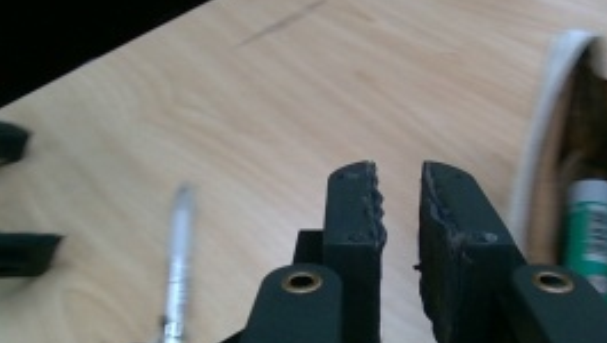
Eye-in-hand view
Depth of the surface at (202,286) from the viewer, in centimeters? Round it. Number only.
26

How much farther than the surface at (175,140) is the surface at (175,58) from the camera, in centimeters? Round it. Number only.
6

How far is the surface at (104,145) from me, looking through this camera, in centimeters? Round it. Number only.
34

